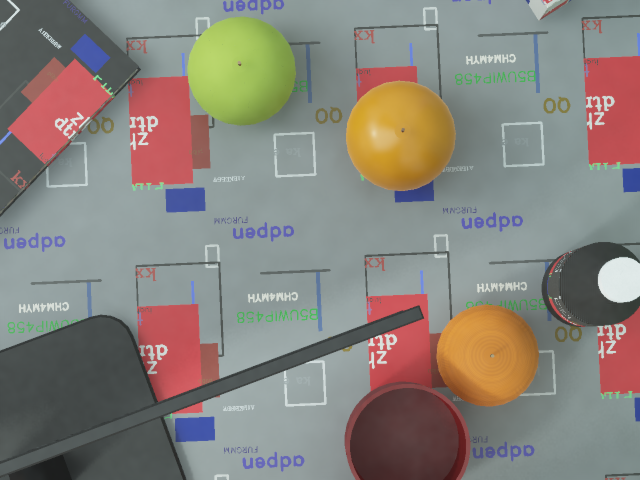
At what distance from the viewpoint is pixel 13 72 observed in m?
1.581

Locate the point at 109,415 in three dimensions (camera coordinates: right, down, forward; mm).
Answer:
(-163, 136, 1577)

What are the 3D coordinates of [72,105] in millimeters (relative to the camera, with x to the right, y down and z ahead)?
(-192, -104, 1579)

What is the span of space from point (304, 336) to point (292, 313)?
2.0 centimetres

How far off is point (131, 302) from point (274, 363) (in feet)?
1.625

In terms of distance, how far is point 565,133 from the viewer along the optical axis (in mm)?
1598

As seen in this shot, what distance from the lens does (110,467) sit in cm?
157.5

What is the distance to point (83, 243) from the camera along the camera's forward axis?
5.228 feet

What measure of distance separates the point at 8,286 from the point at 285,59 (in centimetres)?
28.3

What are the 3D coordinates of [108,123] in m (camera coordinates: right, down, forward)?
(-0.166, -0.092, 1.598)

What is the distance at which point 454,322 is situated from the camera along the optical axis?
1.540m

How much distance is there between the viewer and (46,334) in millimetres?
1581

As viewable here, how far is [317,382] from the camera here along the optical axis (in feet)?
5.210

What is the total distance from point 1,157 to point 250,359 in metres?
0.249

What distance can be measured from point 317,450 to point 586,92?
1.152ft

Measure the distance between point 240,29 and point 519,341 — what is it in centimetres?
31.5

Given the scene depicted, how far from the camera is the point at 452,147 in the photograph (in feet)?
5.073

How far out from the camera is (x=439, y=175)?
1596 millimetres
